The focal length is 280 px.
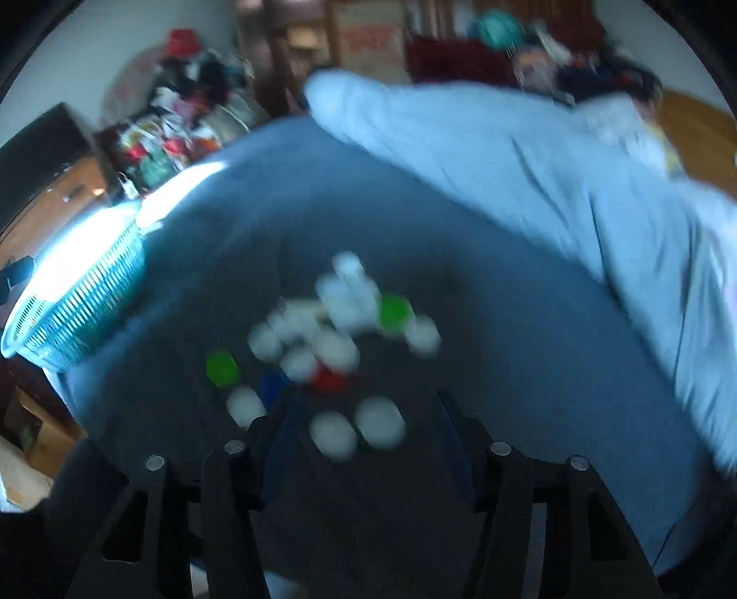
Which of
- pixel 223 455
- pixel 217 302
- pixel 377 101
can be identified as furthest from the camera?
pixel 377 101

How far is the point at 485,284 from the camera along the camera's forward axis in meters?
0.303

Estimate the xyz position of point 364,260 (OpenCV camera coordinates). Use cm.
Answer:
(0.3, -6.7, 34.0)

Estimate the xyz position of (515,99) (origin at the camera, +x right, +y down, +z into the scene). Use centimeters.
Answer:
(58.4, -81.9, 70.7)

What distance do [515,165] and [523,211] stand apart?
118 millimetres

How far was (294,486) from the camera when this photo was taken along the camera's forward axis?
0.177 meters

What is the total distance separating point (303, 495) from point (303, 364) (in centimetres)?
10.9

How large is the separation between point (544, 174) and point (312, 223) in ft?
1.296

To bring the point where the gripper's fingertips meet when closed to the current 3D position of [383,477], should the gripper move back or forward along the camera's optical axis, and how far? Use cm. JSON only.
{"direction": "forward", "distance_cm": 5.1}

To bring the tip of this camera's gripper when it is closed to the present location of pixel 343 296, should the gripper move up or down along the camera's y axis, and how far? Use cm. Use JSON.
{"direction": "up", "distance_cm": 5.4}

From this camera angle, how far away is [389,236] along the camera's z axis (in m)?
0.372

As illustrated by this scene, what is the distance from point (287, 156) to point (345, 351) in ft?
2.138

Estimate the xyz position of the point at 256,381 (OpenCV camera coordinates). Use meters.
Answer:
(-0.093, 0.059, 0.233)

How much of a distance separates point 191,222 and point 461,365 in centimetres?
54.1

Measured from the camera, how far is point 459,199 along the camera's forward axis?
433mm

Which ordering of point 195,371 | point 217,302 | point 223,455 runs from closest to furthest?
1. point 223,455
2. point 195,371
3. point 217,302

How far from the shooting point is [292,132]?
34.20 inches

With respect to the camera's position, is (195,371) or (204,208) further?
(204,208)

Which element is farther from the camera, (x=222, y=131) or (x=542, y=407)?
(x=222, y=131)

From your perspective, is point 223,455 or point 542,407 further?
point 542,407

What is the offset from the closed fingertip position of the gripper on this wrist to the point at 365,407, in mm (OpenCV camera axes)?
(2, 37, 87)

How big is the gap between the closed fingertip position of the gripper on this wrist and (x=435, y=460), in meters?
0.106

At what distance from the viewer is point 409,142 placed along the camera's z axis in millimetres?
537

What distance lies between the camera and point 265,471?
67 millimetres

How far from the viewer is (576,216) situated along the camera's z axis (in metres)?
0.280

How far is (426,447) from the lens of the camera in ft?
0.632

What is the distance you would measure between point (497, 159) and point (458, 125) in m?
0.232
